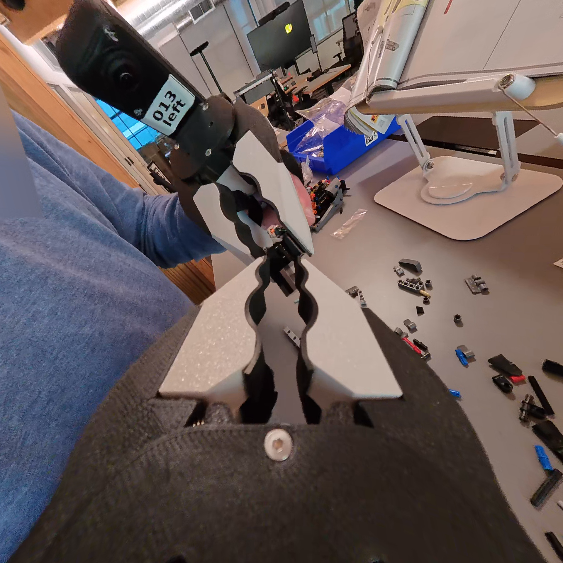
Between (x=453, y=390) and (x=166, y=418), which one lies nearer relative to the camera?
(x=166, y=418)

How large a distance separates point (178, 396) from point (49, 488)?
0.572 ft

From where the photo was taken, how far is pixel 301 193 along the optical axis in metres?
0.19

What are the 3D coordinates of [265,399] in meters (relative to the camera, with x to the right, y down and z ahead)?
(-0.021, 0.152, 0.305)

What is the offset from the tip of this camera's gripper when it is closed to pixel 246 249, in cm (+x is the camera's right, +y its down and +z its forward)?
(-2.4, -0.7, 0.7)

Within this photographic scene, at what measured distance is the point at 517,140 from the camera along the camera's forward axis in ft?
1.39

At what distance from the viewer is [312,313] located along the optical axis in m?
0.10

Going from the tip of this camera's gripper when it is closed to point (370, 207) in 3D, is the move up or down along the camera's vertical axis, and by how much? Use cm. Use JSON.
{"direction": "up", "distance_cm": 13.7}

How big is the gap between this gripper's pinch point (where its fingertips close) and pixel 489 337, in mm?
250

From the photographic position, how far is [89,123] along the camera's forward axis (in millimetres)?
4009

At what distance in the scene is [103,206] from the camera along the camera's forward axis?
0.34 metres

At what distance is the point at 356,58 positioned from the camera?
163.63 inches

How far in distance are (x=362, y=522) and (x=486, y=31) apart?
0.41 meters

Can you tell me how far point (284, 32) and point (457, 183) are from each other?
6.35 m

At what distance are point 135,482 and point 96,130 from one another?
575.4 cm

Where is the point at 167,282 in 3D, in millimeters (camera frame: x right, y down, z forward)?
(-158, 2, 329)

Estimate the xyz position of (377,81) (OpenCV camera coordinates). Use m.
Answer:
(0.135, -0.281, 0.332)

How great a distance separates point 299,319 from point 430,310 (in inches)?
7.00

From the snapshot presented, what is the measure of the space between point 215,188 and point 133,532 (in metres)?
0.18

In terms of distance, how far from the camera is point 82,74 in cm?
13.2

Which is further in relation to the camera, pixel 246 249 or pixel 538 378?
pixel 538 378

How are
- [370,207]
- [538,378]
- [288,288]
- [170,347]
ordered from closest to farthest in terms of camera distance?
[170,347], [288,288], [538,378], [370,207]

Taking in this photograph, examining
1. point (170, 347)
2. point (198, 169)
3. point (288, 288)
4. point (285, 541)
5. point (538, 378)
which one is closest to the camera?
point (285, 541)

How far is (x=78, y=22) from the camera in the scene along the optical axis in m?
0.12

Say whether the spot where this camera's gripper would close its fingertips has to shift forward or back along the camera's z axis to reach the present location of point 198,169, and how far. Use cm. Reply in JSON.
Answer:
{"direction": "forward", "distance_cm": 3.6}

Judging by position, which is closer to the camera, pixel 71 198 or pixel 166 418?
pixel 166 418

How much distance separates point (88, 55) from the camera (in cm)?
12.8
